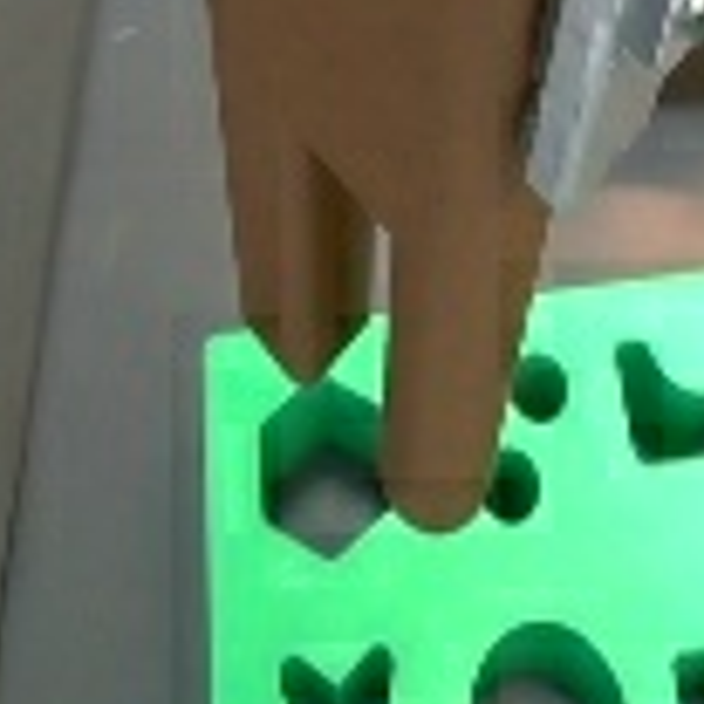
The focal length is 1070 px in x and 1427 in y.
distance camera point (228, 413)
No need to be exact. 407 millimetres
Give the depth of point (522, 686) relative to the camera. No need to be exact. 419 millimetres
I need to know which of point (625, 317) and point (680, 160) is farther from the camera. point (680, 160)
Which is the closer of the two, point (283, 3) or point (372, 386)? point (283, 3)
What's the length of the vector from point (625, 317) to point (680, 160)? No need to be exact. 111 millimetres
So how far is point (372, 386) from point (522, 686)? No need to be exact. 102 millimetres
Is point (160, 222) nearer than 210 millimetres to the camera or not? Reply YES or NO. NO
Any idea how far point (283, 3) is from point (160, 222)? No need to be exact. 347 millimetres
